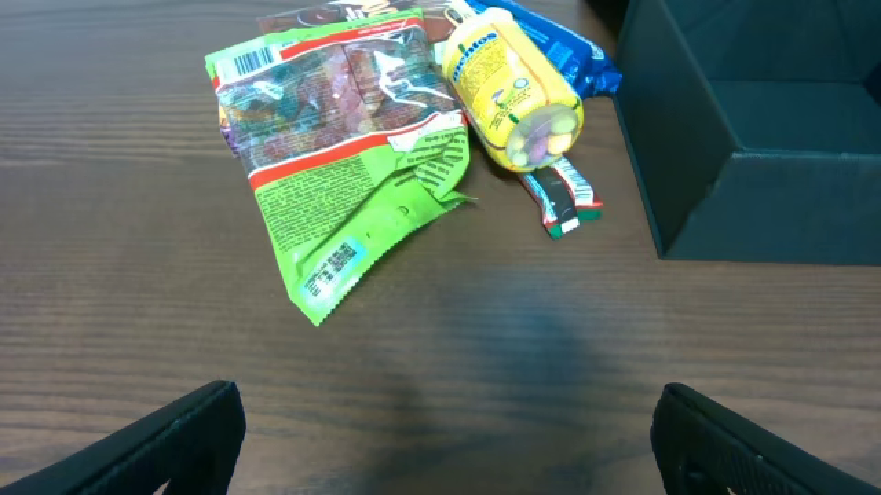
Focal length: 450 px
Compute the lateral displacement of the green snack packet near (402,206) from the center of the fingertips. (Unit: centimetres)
It's 2.2 centimetres left.

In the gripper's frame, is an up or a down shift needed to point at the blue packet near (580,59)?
Shift up.

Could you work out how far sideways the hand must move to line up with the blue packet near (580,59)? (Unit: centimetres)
From here, 9.4 centimetres right.

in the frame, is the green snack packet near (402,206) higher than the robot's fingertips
Yes.

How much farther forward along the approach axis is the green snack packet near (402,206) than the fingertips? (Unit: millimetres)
Still 164 millimetres.

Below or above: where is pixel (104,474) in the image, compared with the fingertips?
Pixel (104,474) appears below the fingertips in the image.

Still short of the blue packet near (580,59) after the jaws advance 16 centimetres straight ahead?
Yes

